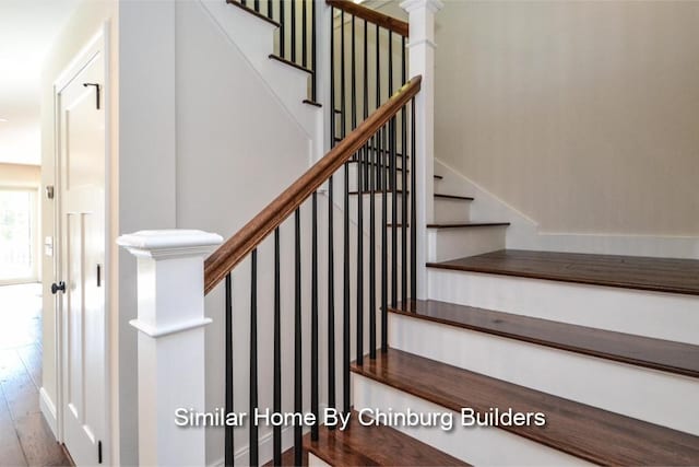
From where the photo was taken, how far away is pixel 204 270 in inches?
36.9

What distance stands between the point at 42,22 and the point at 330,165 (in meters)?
1.95

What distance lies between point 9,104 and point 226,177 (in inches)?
123

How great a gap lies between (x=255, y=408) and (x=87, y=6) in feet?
6.25

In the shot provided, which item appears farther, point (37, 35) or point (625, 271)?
point (37, 35)

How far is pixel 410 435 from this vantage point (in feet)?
4.11

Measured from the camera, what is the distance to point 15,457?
215cm

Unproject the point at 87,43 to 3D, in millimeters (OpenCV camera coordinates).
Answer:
(-1166, -847, 1706)

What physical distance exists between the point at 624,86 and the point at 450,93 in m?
1.17

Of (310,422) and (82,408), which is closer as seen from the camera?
(310,422)

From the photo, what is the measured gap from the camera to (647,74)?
2.19 metres

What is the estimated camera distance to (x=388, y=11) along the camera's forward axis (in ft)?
11.6

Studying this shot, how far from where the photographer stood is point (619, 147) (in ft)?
7.53

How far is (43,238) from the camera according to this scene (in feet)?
9.29

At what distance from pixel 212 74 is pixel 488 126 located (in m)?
1.99

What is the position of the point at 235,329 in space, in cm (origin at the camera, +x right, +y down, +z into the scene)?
(-57, 48, 191)

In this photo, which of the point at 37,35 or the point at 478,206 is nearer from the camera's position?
the point at 37,35

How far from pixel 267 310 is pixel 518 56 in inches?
94.5

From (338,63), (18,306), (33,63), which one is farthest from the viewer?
(18,306)

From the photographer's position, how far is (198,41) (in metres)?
1.71

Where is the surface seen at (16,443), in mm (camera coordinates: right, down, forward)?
(-1996, 1258, 2297)

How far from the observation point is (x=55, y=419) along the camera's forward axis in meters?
2.38

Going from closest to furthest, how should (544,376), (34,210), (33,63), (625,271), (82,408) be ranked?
(544,376) < (625,271) < (82,408) < (33,63) < (34,210)
